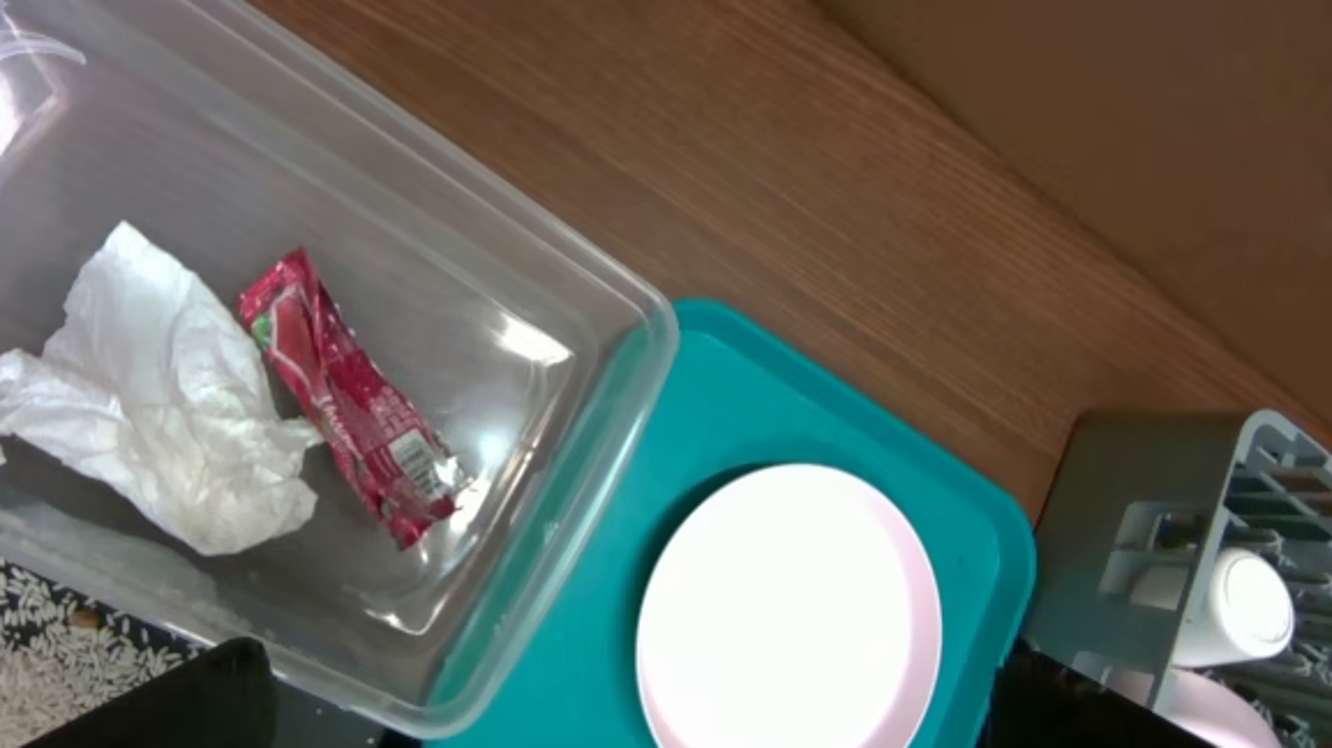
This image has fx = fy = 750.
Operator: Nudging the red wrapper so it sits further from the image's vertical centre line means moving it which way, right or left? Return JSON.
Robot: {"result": "left"}
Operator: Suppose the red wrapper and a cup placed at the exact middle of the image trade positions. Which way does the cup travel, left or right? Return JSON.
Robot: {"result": "left"}
